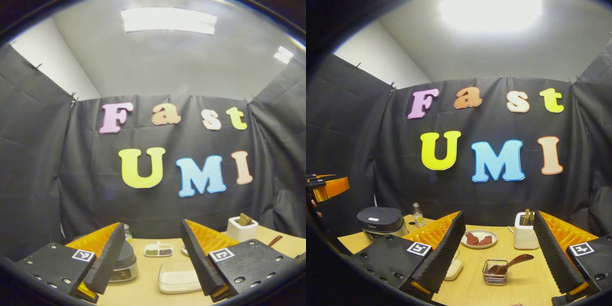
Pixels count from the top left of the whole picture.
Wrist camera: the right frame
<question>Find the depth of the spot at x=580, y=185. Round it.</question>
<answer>65 centimeters.</answer>
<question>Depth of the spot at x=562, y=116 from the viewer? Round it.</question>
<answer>82 centimeters.</answer>
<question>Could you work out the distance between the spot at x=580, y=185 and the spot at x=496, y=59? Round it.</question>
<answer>262 centimeters.</answer>
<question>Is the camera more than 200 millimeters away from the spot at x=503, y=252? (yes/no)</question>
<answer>Yes.</answer>
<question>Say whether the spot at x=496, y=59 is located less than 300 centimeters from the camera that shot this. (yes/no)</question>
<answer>Yes.</answer>
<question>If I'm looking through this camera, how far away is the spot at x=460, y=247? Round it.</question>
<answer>55 centimeters.</answer>
